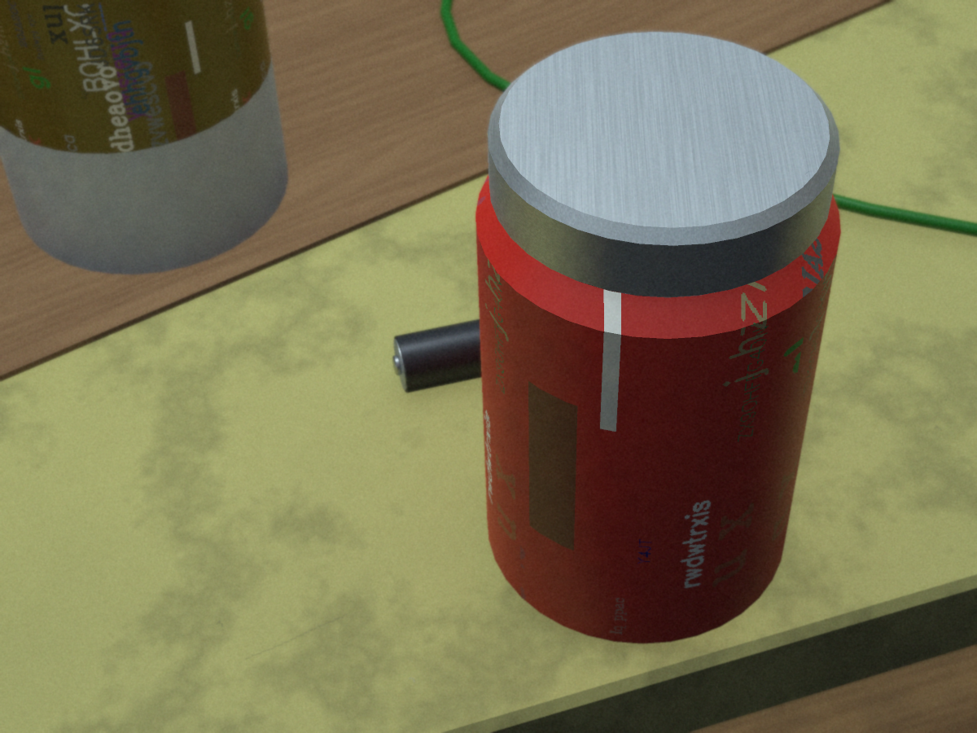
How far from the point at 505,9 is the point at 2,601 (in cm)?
25.8

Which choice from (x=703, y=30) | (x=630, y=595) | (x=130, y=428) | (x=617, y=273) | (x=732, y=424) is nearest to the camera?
(x=617, y=273)

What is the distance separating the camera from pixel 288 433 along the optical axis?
36.7 cm

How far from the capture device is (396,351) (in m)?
0.372

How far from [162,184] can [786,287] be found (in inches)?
7.45

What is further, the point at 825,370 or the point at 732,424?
the point at 825,370

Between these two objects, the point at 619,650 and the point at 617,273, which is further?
the point at 619,650

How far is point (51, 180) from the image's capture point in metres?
0.388

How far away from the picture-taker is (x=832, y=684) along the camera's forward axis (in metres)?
0.341

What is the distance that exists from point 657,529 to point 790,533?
6.5 cm

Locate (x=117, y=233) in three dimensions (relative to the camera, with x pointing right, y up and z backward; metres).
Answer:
(-0.096, 0.035, -0.396)

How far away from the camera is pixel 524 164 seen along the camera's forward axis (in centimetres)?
25.4

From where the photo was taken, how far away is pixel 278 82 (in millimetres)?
468

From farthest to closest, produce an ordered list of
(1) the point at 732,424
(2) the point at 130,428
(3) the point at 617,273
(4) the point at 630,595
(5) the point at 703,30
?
(5) the point at 703,30, (2) the point at 130,428, (4) the point at 630,595, (1) the point at 732,424, (3) the point at 617,273

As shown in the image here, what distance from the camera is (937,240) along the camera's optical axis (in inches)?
16.19

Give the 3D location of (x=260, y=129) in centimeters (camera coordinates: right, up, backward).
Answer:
(-6.0, 6.2, -40.2)

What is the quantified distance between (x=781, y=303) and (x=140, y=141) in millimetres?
187

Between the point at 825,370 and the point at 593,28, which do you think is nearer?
the point at 825,370

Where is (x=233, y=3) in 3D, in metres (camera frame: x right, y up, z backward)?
(-0.062, 0.089, -0.372)

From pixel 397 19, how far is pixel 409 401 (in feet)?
0.556

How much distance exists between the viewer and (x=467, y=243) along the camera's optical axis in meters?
0.415

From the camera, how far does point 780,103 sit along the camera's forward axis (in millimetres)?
265

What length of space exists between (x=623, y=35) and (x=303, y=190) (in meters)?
0.168
